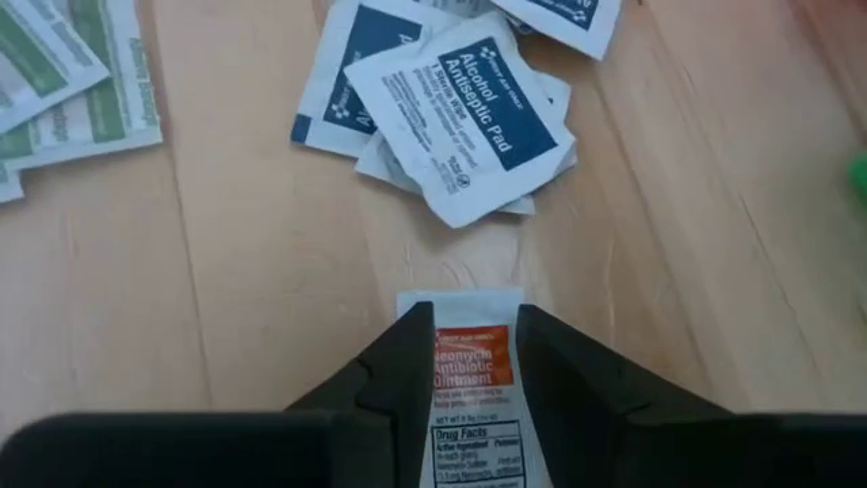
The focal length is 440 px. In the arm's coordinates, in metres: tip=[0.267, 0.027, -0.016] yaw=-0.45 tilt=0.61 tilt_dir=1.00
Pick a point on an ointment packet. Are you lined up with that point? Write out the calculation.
Ointment packet: pixel (461, 373)
Going straight down, the gripper lands at: (474, 318)
Offset right in the picture ≈ -0.004 m
Offset up in the picture ≈ -0.013 m
Picture right, in the arm's axes = (cos(yaw), sin(yaw)) = (cos(-0.45), sin(-0.45)) = (0.900, -0.435)
Picture up, in the arm's axes = (-sin(yaw), cos(yaw)) = (0.435, 0.900)
Move = offset right × picture right + offset up × picture up = -0.004 × (0.900, -0.435) + (-0.013) × (0.435, 0.900) = (-0.009, -0.010) m
Target = tip + move = (0.267, 0.027) + (-0.009, -0.010) = (0.258, 0.017) m
Length of the move = √((-0.009)² + (-0.010)²) = 0.013 m
Lined up (within 0.02 m)? 0.013 < 0.02, so yes
